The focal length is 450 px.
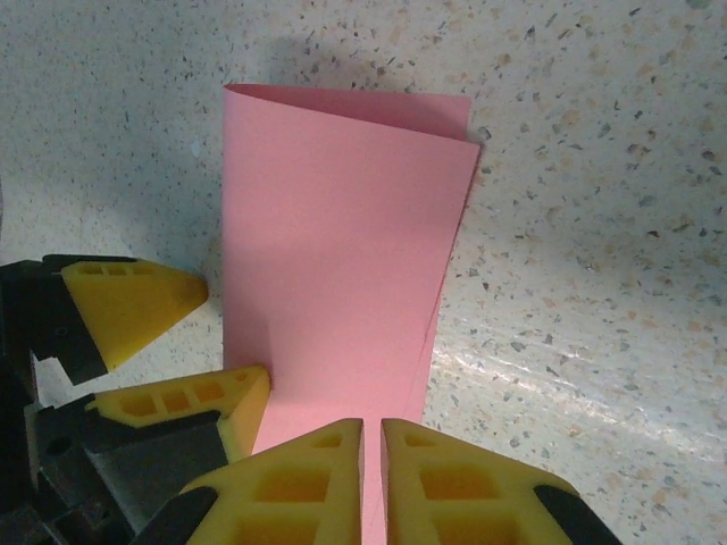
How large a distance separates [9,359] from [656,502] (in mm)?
208

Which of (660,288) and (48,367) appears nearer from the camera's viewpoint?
(660,288)

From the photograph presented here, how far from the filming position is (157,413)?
0.140m

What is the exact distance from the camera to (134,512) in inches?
5.32

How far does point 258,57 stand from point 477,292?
12.5 centimetres

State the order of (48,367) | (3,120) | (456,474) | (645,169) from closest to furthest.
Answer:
1. (456,474)
2. (645,169)
3. (3,120)
4. (48,367)

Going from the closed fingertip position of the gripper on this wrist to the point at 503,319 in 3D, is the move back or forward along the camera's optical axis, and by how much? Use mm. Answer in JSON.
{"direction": "forward", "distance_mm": 46}

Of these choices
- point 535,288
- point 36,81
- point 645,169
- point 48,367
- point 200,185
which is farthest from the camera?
point 48,367

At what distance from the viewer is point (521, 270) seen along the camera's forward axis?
132 millimetres

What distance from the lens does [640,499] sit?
126 mm

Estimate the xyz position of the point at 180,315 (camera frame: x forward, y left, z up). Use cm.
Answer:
(23.0, 9.6, -2.0)

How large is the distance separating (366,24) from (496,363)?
0.387ft

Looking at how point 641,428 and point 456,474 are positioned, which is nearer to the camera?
point 456,474

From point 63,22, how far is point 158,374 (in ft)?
0.727

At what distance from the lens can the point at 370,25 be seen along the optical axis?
14.2cm

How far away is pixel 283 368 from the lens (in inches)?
7.07

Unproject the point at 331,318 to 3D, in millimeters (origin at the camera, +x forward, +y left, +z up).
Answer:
(167, 13, -15)

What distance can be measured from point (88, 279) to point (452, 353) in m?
0.163

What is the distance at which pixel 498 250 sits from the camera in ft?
0.442

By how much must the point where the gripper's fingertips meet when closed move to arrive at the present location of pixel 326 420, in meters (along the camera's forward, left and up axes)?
(0.091, 0.017, -0.025)

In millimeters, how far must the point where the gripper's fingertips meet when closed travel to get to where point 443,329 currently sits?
67

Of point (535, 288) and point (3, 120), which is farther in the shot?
point (3, 120)

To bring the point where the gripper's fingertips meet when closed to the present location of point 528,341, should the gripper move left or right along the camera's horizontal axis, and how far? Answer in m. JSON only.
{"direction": "right", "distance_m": 0.048}

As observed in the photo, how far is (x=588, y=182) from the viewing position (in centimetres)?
11.6

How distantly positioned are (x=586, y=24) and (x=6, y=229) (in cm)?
50.2

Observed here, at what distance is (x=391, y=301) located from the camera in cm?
15.8

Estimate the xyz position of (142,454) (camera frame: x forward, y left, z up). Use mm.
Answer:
(129, 65, -52)
